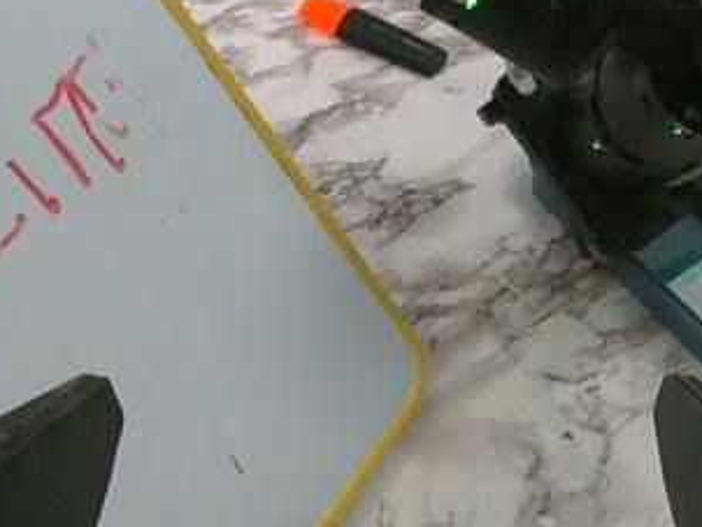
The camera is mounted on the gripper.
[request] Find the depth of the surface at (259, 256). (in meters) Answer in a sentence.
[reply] The range from the camera to the surface at (259, 256) is 0.373 meters.
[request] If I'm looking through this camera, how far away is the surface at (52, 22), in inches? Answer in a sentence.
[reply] In this image, the depth of the surface at (52, 22) is roughly 12.7 inches.
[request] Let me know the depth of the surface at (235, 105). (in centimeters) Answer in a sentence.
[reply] From where the picture was taken, the surface at (235, 105) is about 36.9 centimeters away.
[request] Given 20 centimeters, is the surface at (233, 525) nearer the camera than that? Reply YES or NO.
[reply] NO.
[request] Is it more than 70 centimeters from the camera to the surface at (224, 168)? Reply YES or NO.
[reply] NO.
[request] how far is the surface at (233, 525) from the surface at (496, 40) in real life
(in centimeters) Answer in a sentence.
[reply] The surface at (496, 40) and the surface at (233, 525) are 21.1 centimeters apart.
